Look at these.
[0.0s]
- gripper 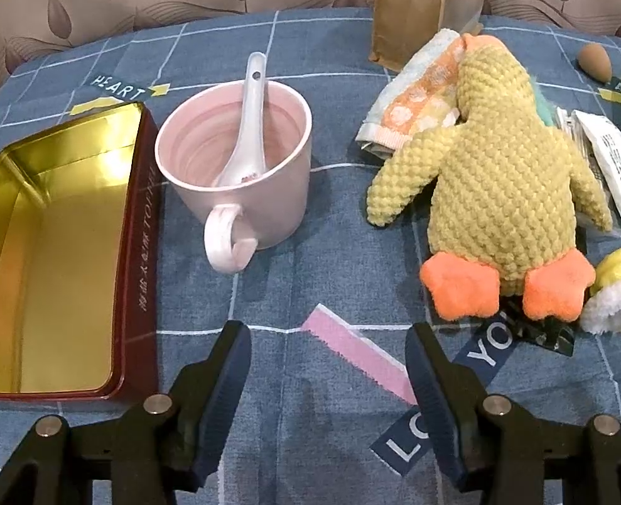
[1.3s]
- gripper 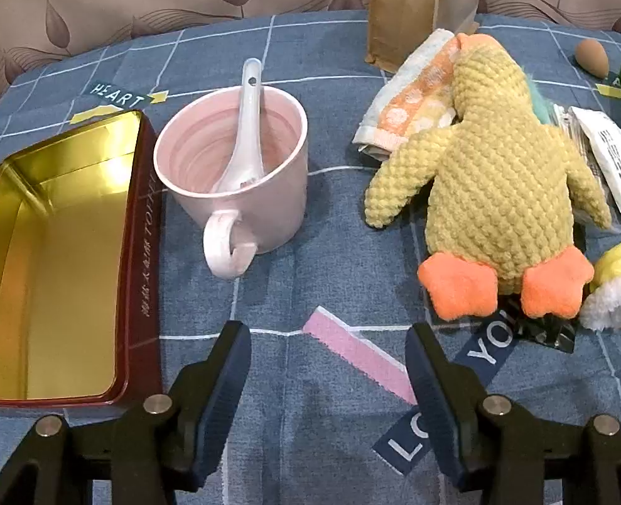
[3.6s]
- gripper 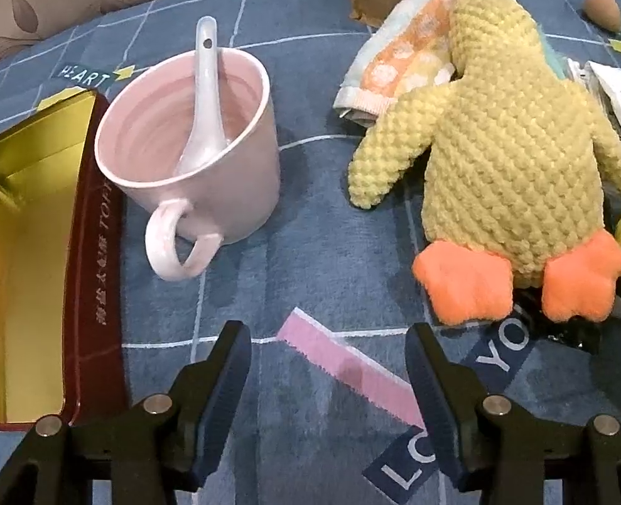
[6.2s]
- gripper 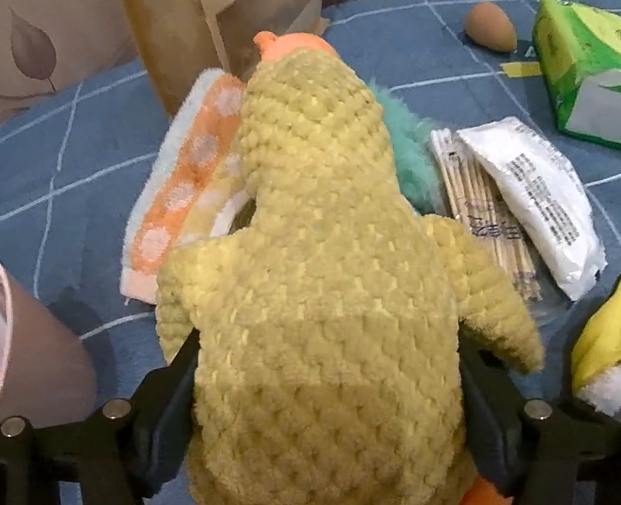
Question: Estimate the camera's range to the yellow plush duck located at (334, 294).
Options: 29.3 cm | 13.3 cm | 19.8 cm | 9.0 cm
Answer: 9.0 cm

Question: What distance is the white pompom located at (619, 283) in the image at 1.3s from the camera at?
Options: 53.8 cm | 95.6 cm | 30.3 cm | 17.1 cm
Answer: 17.1 cm

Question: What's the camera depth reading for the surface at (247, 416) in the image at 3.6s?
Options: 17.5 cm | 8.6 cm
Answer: 17.5 cm

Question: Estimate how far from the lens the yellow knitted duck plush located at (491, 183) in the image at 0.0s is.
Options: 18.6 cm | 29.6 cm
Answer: 18.6 cm

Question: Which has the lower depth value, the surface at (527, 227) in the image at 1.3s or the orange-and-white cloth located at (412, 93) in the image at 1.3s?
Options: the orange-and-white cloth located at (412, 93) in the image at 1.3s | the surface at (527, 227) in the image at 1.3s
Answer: the surface at (527, 227) in the image at 1.3s

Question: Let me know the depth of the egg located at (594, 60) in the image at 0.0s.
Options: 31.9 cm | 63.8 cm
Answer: 31.9 cm

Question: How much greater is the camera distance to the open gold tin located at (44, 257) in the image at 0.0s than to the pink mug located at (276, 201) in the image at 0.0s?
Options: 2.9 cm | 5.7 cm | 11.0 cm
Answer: 5.7 cm

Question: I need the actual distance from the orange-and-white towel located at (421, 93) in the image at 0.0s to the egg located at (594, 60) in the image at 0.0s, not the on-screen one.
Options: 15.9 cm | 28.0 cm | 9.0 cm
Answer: 28.0 cm

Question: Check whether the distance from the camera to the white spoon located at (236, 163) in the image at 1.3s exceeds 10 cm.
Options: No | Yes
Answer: Yes

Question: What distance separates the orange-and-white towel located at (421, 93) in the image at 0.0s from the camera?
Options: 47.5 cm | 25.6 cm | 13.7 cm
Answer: 25.6 cm

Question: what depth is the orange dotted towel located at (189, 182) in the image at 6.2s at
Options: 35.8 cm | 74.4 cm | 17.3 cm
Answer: 17.3 cm

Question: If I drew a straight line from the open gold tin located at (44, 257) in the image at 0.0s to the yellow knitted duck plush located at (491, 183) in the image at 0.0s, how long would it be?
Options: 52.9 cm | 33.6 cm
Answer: 33.6 cm

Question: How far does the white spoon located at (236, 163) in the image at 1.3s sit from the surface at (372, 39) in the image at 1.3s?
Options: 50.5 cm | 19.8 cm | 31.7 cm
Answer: 19.8 cm

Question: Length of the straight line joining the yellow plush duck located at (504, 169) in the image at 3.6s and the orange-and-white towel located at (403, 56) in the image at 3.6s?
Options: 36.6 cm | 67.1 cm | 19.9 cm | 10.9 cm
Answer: 10.9 cm

